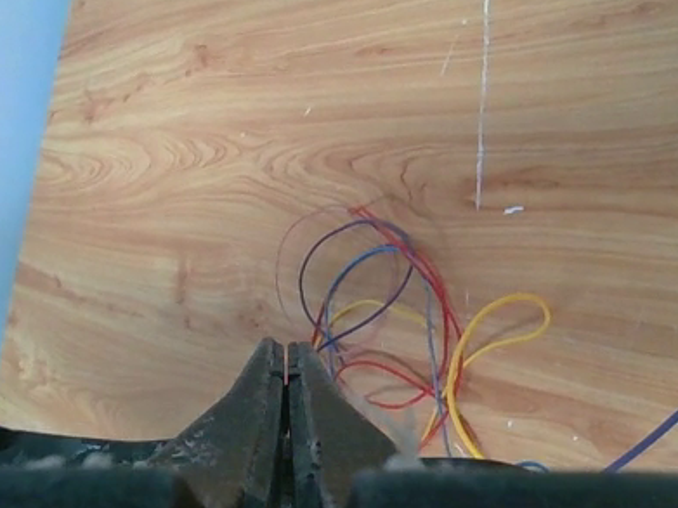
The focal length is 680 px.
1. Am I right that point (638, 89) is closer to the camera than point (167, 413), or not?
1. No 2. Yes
2.
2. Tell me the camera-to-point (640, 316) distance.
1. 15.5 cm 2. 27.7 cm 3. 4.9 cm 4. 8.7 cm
2.
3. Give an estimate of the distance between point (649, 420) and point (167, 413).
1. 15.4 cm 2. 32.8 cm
2.
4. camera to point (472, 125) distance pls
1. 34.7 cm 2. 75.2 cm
1.
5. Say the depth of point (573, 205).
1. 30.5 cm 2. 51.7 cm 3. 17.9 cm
1.
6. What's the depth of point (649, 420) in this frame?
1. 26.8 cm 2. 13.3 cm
1.
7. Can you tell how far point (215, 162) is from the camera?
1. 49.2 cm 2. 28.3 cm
1.
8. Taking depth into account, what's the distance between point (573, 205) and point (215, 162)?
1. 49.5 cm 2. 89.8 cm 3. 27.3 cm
3.
